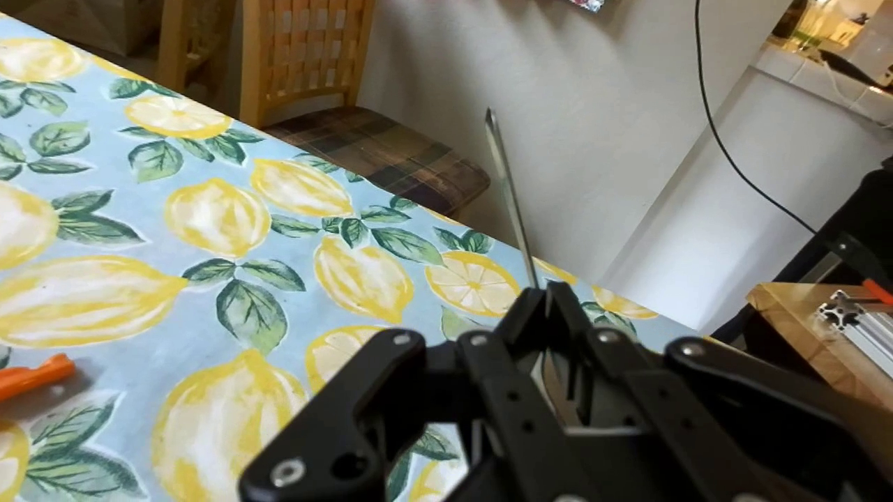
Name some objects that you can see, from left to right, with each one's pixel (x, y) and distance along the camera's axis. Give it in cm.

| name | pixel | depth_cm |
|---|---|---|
| orange plastic object | [14, 381] | 22.1 |
| wooden chair | [194, 36] | 104.1 |
| wooden chair | [294, 50] | 109.1 |
| wooden board | [790, 309] | 61.0 |

